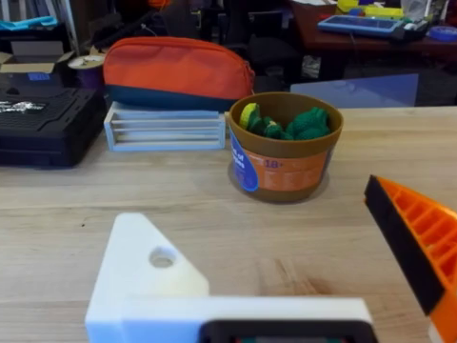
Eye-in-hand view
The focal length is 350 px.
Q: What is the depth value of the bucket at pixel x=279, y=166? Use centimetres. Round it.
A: 41
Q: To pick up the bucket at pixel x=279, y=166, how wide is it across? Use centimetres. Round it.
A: 12
